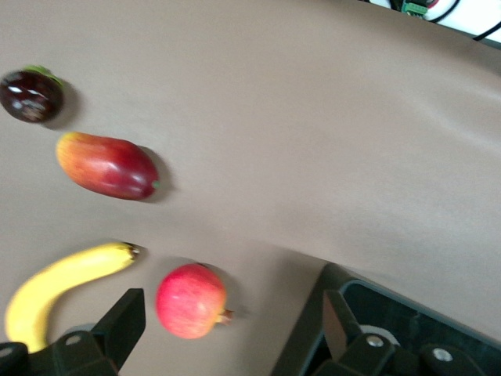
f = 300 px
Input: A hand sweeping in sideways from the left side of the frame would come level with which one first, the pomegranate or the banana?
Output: the banana
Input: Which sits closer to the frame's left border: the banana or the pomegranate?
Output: the banana
